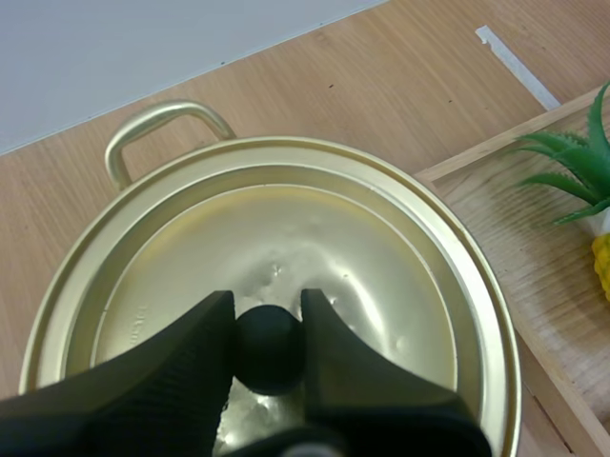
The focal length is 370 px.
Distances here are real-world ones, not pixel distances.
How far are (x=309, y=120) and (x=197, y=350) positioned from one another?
7.58 inches

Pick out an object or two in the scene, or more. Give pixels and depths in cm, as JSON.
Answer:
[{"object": "gold metal lid", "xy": [315, 228], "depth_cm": 14.8}, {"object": "knob", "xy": [269, 357], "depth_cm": 11.3}]

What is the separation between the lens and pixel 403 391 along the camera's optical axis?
61 mm

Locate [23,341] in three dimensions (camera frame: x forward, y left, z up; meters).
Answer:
(0.200, 0.157, -0.062)

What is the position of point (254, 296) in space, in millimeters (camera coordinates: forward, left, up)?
(141, 22, -26)

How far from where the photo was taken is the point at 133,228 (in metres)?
0.145

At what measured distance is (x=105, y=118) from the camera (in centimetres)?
25.3

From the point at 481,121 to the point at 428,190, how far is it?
0.138 metres

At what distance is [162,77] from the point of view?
0.858 feet

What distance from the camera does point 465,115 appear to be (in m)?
0.253

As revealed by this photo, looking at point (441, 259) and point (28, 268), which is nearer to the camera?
point (441, 259)

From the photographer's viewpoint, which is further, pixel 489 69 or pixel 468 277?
pixel 489 69

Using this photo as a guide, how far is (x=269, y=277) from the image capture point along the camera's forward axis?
143 millimetres

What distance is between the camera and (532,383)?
0.616 feet

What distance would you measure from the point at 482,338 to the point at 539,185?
0.138 meters

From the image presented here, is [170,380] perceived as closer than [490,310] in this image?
Yes

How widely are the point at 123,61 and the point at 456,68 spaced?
0.796 ft

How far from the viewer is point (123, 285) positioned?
14.2 centimetres
